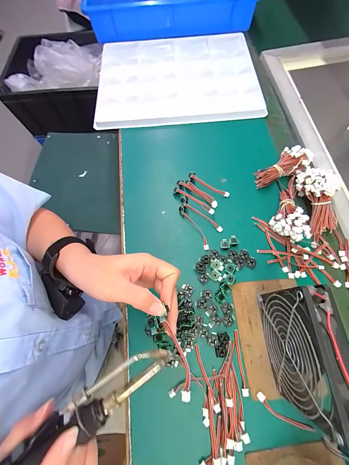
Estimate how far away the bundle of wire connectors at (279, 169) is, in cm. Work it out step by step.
Endpoints: (255, 183), (311, 151)
Actual span ≈ 11.3 cm
Apparent span = √((311 − 255)² + (183 − 151)²) = 64 px
Focal length ≈ 200 px
Distance = focal length × actual span ÷ apparent span = 200 × 11.3 ÷ 64 = 35.3 cm
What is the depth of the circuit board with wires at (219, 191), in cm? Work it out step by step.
Endpoints: (188, 175), (229, 194)
Actual span ≈ 8.1 cm
Apparent span = √((229 − 188)² + (194 − 175)²) = 45 px
Distance = focal length × actual span ÷ apparent span = 200 × 8.1 ÷ 45 = 36.0 cm
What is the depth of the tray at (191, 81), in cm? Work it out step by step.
Endpoints: (98, 88), (257, 75)
Actual span ≈ 37.6 cm
Apparent span = √((257 − 98)² + (88 − 75)²) = 160 px
Distance = focal length × actual span ÷ apparent span = 200 × 37.6 ÷ 160 = 47.0 cm
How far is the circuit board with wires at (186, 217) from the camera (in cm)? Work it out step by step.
Endpoints: (180, 206), (209, 249)
Actual span ≈ 8.6 cm
Apparent span = √((209 − 180)² + (249 − 206)²) = 52 px
Distance = focal length × actual span ÷ apparent span = 200 × 8.6 ÷ 52 = 33.1 cm
